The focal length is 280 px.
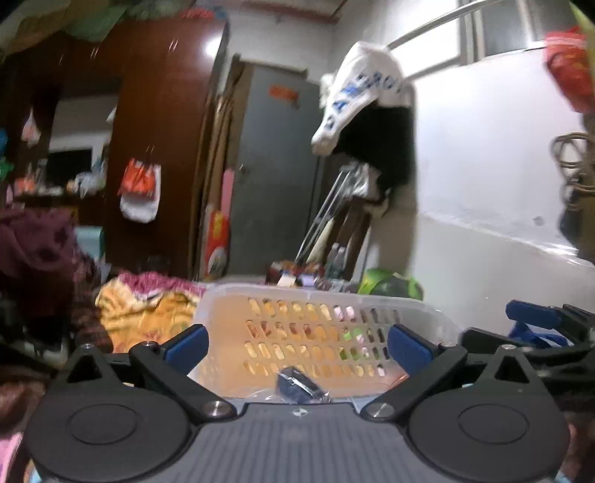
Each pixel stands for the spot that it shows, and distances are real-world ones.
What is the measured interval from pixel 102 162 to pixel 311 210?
2.12 meters

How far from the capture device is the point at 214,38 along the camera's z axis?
5.360ft

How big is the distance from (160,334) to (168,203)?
1556 millimetres

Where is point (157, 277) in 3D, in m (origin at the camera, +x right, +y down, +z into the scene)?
(-0.584, 0.057, 1.048)

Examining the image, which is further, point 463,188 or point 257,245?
point 257,245

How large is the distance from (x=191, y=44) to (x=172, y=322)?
85.76 inches

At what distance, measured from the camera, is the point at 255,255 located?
8.597ft

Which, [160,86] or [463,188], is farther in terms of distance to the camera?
[160,86]

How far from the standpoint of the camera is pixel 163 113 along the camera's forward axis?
1767 millimetres

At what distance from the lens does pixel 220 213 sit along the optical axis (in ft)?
7.79

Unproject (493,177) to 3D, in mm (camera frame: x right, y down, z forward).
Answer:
(651, -288, 724)

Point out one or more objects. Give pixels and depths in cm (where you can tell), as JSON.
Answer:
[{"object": "maroon garment", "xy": [41, 256]}, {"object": "translucent white plastic basket", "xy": [409, 308], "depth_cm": 33.1}]

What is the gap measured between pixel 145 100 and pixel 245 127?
3.082 feet

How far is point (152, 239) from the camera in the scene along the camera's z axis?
2047mm

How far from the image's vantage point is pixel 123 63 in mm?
1500

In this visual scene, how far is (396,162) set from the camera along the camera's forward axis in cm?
113.4

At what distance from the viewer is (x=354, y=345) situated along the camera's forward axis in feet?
1.05

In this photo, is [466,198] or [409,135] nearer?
[466,198]
